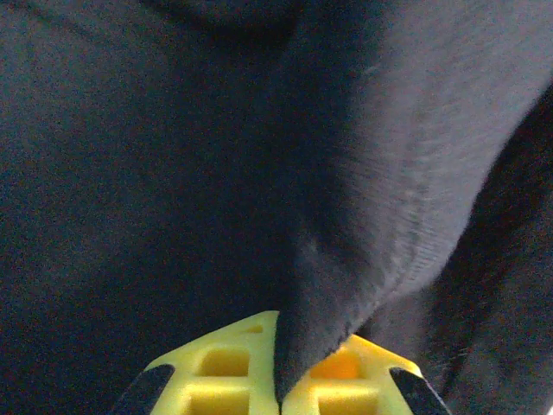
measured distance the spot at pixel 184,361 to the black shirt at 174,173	103 mm
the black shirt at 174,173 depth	153 mm
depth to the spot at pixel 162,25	177 mm
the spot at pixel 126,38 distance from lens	172 mm
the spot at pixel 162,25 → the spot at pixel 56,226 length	115 mm
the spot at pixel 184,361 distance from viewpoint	65 mm
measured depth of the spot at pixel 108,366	125 mm
